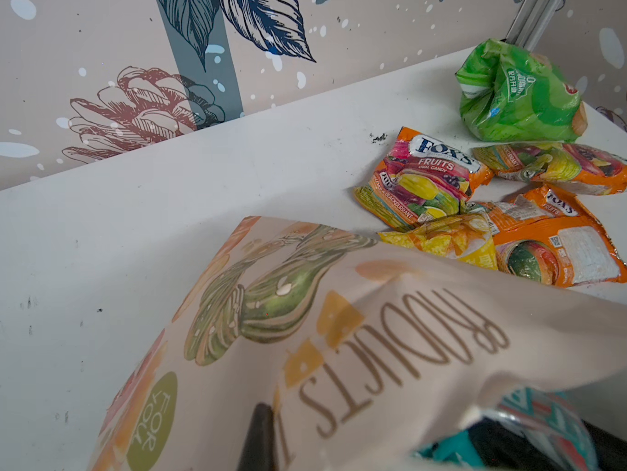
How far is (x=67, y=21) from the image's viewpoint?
357 mm

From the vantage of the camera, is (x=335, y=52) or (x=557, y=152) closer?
(x=557, y=152)

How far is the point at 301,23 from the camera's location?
1.625 ft

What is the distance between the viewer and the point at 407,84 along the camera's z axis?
1.937 feet

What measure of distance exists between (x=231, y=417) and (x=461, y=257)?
312 mm

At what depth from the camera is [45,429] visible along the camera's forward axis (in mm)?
284

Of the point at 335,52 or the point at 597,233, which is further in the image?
the point at 335,52

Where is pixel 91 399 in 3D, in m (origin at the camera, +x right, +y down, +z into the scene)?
(-0.238, 0.165, 0.301)

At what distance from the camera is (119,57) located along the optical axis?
410 mm

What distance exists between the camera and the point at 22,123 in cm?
40.5

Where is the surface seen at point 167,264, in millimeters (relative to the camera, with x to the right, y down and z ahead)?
(-194, 36, 387)

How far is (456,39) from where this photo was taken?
64.6cm

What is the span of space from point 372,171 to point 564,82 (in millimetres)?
264

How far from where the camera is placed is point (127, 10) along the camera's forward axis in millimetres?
379

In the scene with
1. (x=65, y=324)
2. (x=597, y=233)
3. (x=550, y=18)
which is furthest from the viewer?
(x=550, y=18)

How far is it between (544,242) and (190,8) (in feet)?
1.681

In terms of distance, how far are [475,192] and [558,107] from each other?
0.499 ft

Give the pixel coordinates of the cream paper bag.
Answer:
[308,335]
